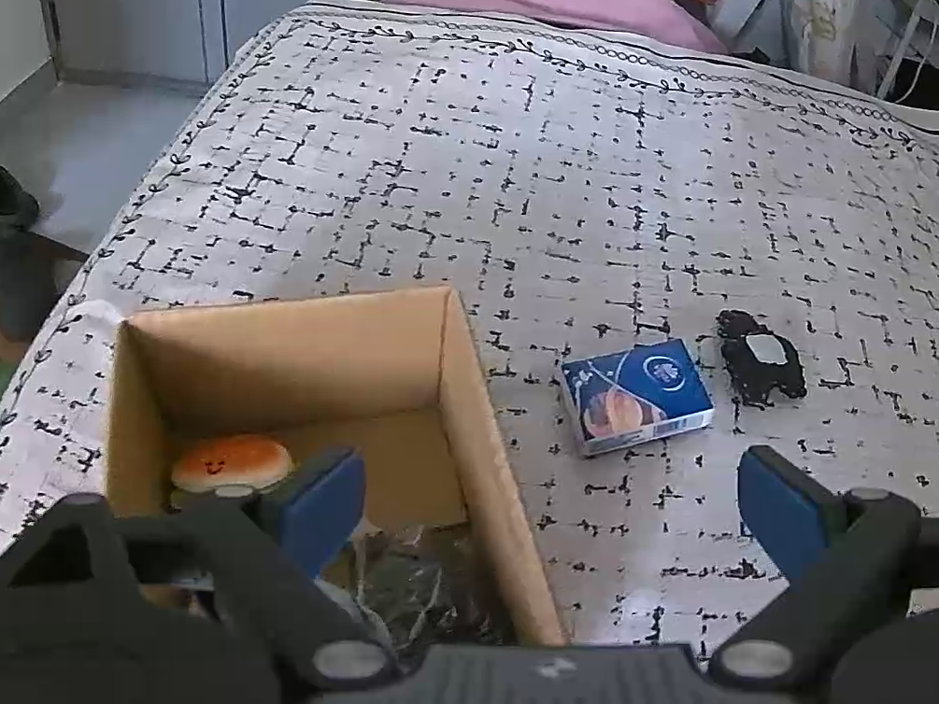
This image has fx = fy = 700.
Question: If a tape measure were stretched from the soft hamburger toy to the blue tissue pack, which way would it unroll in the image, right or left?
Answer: right

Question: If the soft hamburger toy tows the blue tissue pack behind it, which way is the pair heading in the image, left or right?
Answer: left

